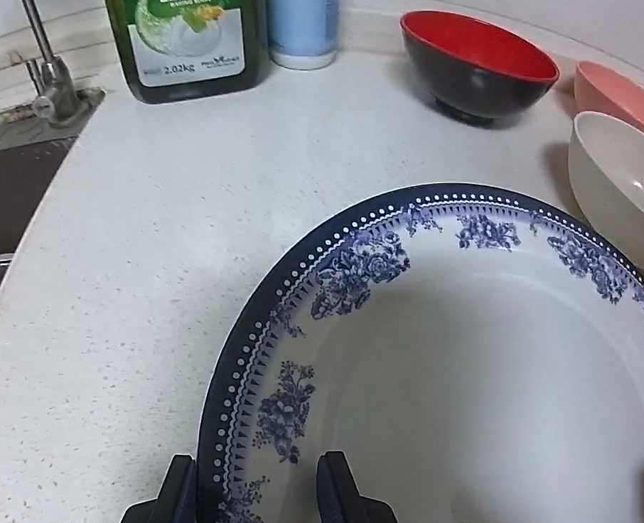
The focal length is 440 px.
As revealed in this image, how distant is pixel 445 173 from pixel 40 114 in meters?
0.303

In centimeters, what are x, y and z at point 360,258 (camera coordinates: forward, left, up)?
(14.8, -1.3, 0.1)

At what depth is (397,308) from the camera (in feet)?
0.499

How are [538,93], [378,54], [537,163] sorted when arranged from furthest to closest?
1. [378,54]
2. [537,163]
3. [538,93]

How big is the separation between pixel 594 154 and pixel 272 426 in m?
0.278

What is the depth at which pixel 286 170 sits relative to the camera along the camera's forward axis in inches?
9.72

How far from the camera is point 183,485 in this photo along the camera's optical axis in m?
0.088

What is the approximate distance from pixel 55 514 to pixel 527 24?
0.506 metres

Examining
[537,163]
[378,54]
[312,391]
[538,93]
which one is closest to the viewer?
[312,391]

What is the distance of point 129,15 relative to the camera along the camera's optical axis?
0.774ft

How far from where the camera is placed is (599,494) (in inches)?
4.85

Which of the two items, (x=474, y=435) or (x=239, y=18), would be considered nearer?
(x=474, y=435)

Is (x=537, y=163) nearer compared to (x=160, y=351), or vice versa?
(x=160, y=351)

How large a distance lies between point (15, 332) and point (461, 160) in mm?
271

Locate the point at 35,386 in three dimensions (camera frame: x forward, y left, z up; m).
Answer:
(0.151, 0.121, -0.049)

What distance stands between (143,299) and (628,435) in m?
0.218

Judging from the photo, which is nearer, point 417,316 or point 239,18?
point 417,316

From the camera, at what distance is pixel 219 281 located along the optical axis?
0.192 metres

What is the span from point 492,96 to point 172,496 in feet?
0.918

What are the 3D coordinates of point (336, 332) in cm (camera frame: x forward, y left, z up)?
(13.8, -0.5, -2.3)

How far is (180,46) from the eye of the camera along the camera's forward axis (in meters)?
0.262

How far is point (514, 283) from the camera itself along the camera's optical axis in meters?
0.167

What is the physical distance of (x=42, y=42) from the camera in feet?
0.862
